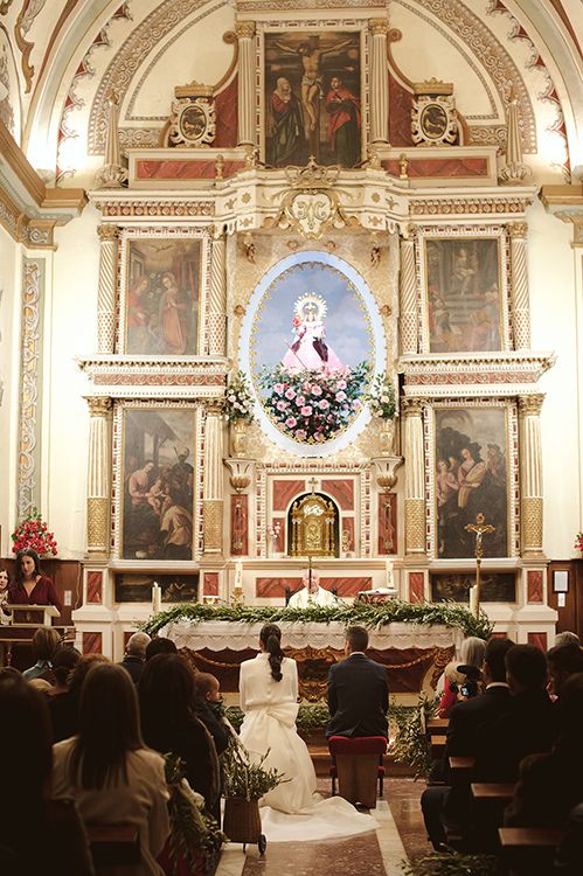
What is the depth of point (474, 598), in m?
14.836
